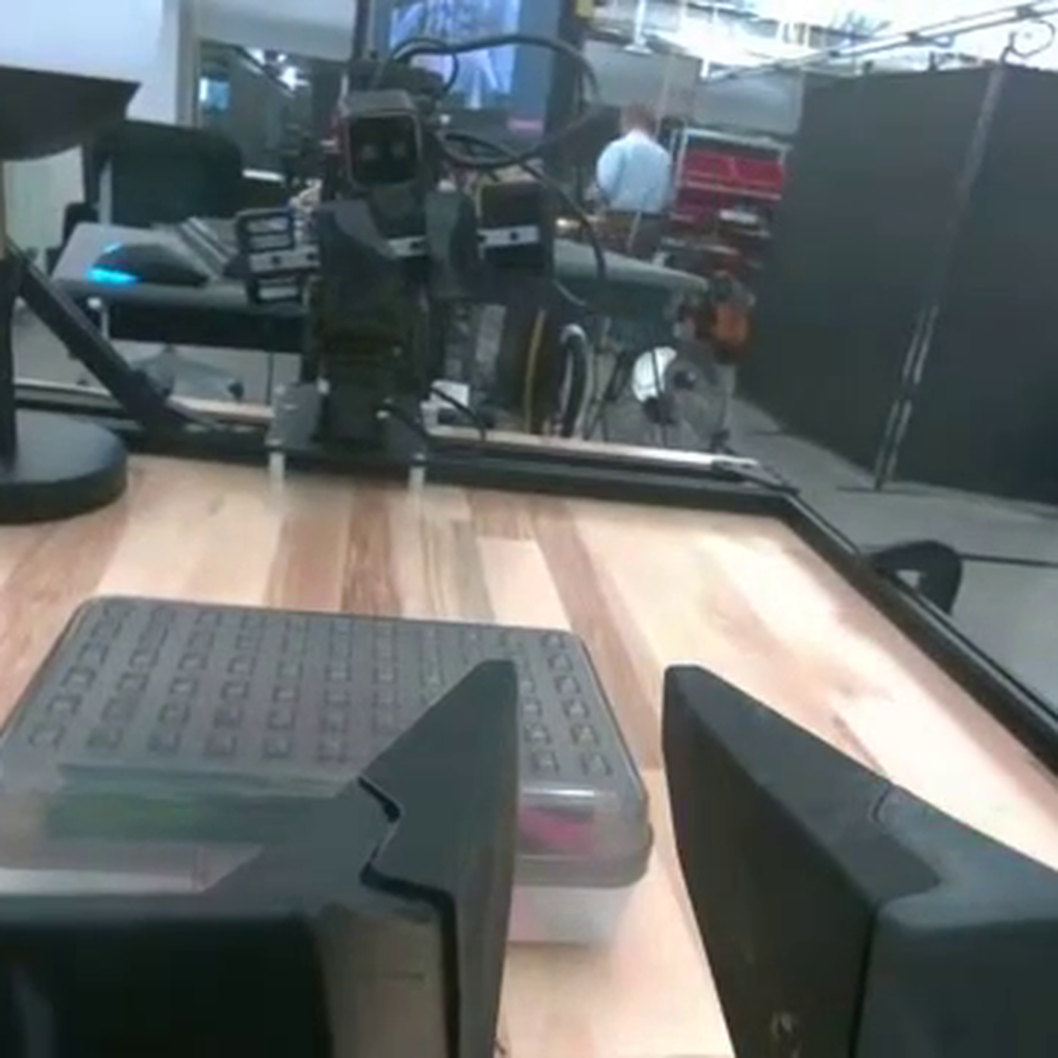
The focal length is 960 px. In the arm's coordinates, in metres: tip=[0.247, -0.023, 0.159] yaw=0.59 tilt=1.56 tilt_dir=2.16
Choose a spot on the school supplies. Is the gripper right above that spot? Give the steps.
School supplies: at (545, 839)
Going straight down, the gripper lands: below the picture
Error right in the picture ~ 0.028 m
Error up in the picture ~ 0.152 m
Picture right, in the arm's axes = (cos(yaw), sin(yaw)) = (cos(0.59), sin(0.59)) = (0.831, 0.556)
Picture up, in the arm's axes = (-sin(yaw), cos(yaw)) = (-0.556, 0.831)
Move = error right * picture right + error up * picture up = 0.028 * (0.831, 0.556) + 0.152 * (-0.556, 0.831) = (-0.061, 0.142) m
Target = tip + move = (0.247, -0.023) + (-0.061, 0.142) = (0.186, 0.119) m
Distance to move = sqrt((-0.061)**2 + 0.142**2) = 0.155 m
Lined up (within 0.02 m)? 0.155 >= 0.02, so no
